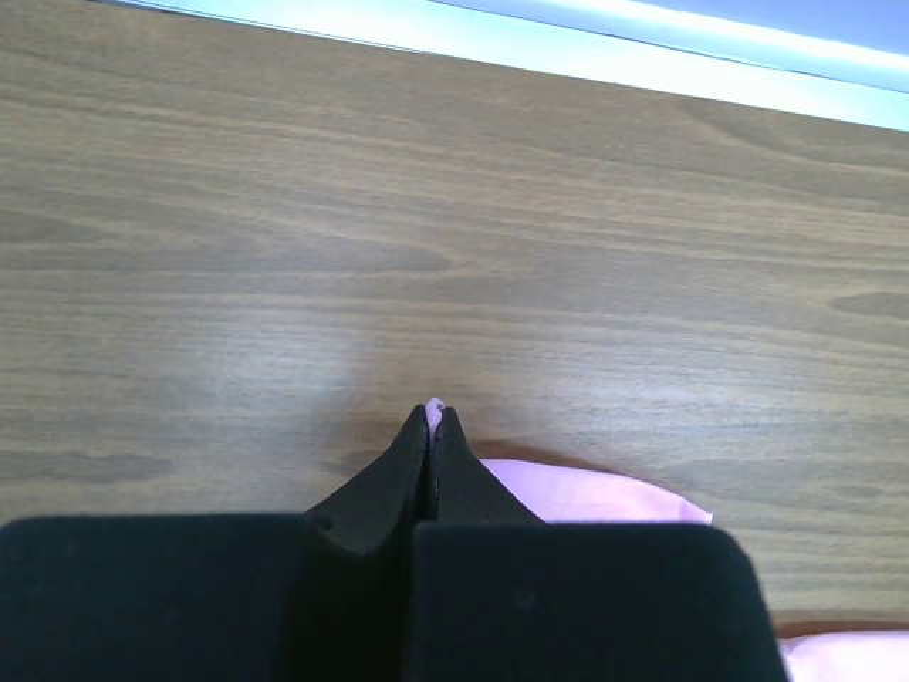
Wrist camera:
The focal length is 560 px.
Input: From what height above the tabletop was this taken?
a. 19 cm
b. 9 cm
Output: a.
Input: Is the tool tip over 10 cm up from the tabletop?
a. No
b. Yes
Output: a.
